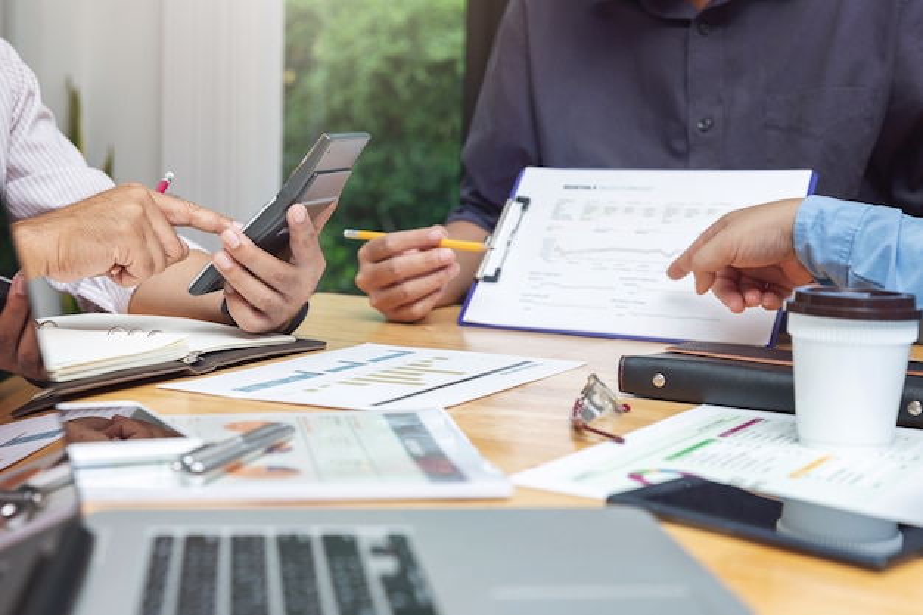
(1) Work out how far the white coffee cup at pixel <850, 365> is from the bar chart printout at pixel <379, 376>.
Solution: 0.4 m
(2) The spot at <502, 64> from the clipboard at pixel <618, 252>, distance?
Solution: 0.5 m
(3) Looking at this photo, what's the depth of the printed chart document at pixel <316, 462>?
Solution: 1.0 m
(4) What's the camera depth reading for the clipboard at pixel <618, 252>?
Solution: 1.6 m
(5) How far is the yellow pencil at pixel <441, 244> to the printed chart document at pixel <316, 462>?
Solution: 0.6 m
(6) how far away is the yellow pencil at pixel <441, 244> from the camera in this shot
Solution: 1.6 m
